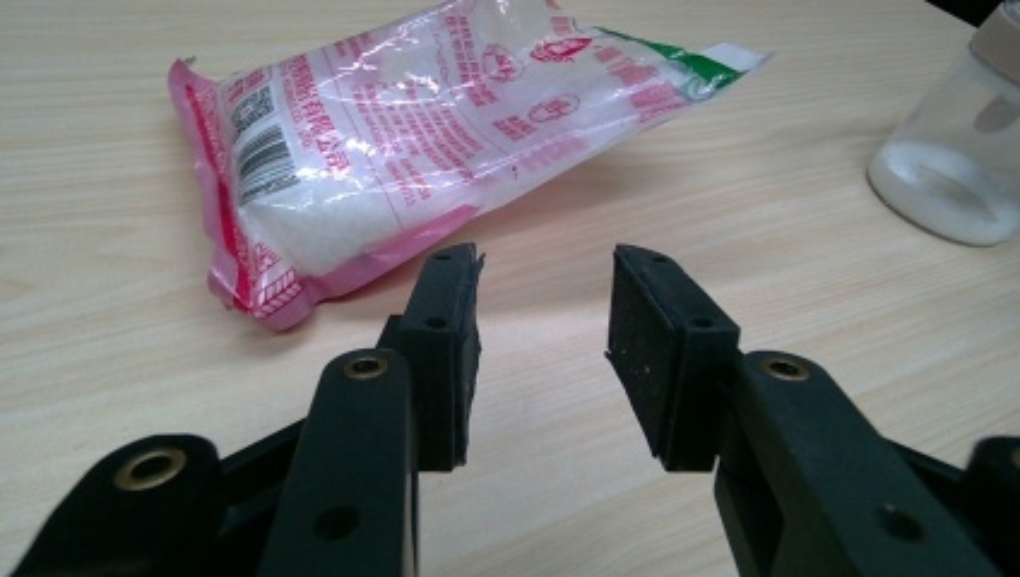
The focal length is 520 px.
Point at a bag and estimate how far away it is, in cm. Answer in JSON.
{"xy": [446, 133], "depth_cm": 19.7}
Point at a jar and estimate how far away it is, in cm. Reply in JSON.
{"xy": [956, 155], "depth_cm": 25.6}
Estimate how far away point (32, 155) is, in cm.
21.5
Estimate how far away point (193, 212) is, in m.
0.209
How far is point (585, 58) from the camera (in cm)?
22.5
